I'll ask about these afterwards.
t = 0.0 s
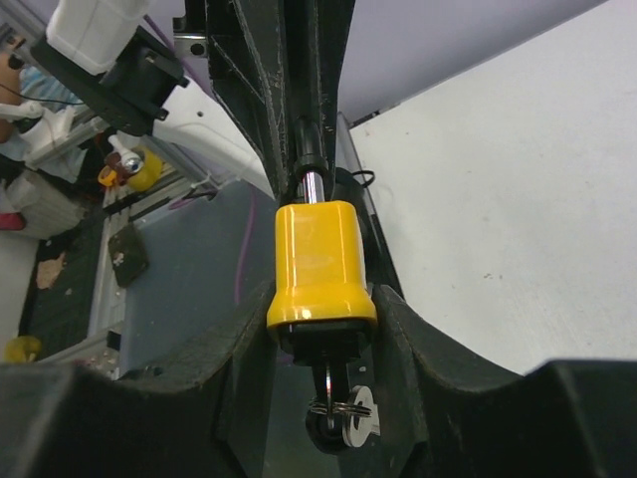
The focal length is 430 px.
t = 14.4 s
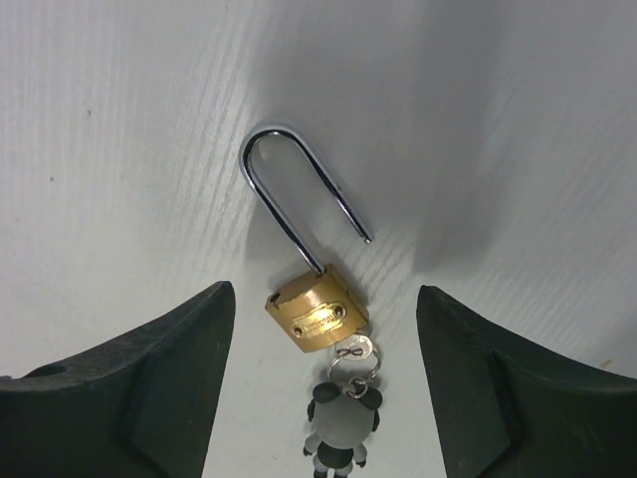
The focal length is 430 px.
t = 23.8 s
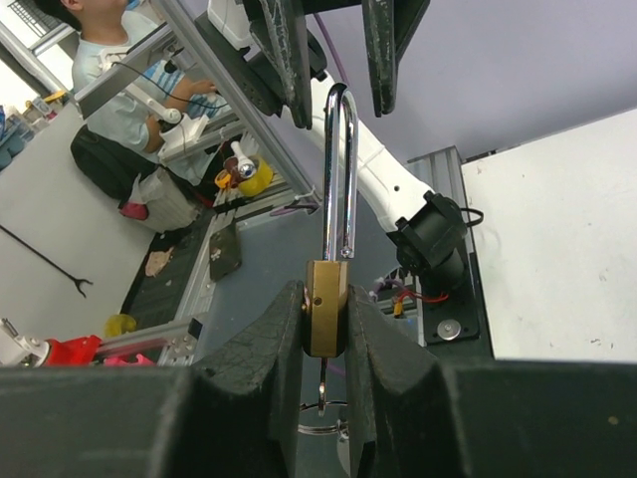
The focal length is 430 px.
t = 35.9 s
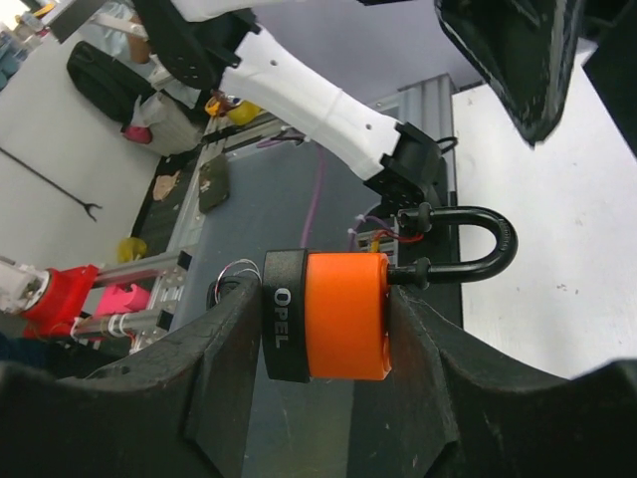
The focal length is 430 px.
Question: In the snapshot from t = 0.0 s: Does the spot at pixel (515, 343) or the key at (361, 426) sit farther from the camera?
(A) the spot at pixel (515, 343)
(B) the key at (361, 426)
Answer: (A)

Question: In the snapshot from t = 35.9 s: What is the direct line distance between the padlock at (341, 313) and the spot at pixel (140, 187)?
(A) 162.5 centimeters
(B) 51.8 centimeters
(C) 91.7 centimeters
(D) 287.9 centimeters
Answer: (D)

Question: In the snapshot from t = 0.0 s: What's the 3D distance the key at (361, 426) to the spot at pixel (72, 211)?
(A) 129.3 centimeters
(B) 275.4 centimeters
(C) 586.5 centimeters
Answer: (B)

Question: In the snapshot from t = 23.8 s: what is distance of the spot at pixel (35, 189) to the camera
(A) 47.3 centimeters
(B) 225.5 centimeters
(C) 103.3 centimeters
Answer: (B)

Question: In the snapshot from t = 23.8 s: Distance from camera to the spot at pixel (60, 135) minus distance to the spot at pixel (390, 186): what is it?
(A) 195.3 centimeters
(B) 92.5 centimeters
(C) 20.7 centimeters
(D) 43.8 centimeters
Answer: (A)

